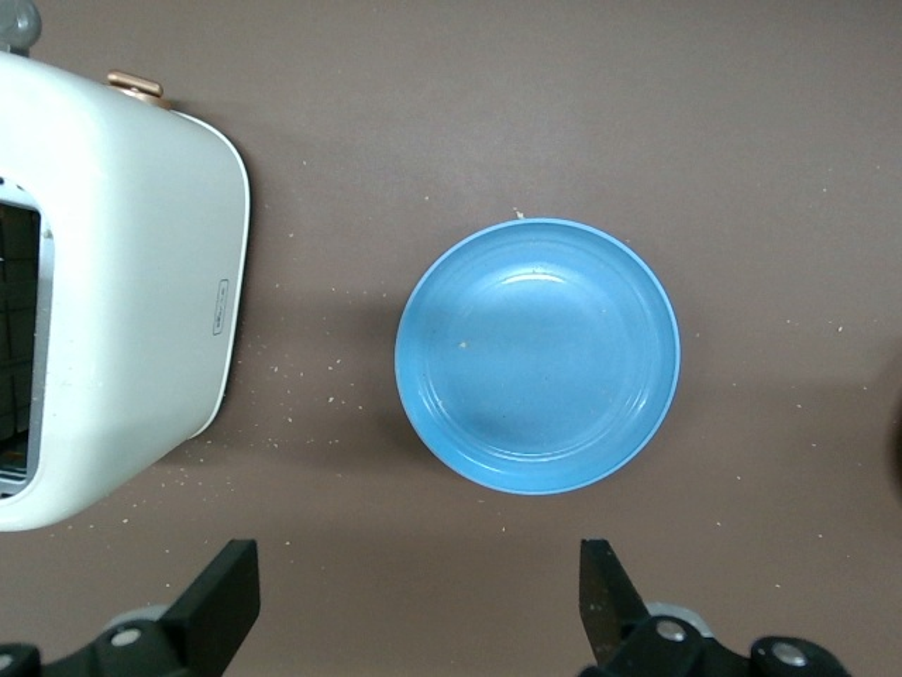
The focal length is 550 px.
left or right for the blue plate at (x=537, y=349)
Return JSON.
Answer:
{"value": "right"}
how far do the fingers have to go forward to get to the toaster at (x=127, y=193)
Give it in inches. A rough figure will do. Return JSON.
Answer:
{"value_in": 4}
